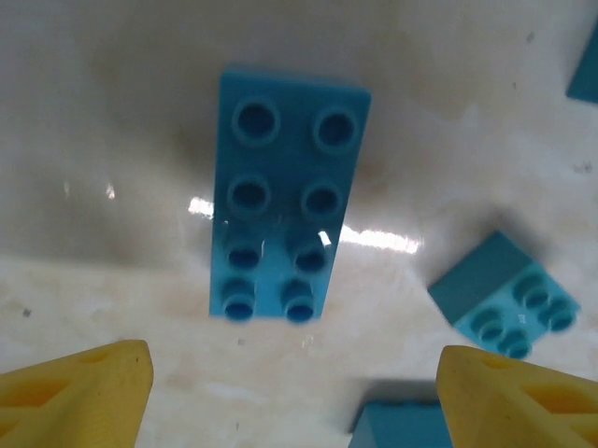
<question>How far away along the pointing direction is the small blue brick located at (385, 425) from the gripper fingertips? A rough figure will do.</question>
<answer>The gripper's remaining advance to be level with the small blue brick located at (385, 425) is 3 cm.</answer>
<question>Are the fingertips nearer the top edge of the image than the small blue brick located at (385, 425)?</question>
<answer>Yes.</answer>
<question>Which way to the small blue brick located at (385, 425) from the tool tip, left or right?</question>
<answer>Compared with the jaws, the small blue brick located at (385, 425) is off to the right.</answer>
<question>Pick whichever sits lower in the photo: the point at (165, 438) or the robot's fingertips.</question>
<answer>In the photo, the point at (165, 438) appears lower than the robot's fingertips.</answer>
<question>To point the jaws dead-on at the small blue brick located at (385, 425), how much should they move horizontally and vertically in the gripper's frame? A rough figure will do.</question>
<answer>To center the small blue brick located at (385, 425) on the tool axis, the gripper moves 4 cm to the right and 6 cm down.</answer>
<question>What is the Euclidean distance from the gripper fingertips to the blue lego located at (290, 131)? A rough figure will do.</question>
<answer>Straight-line range from the fingertips to the blue lego located at (290, 131): 6 cm.</answer>
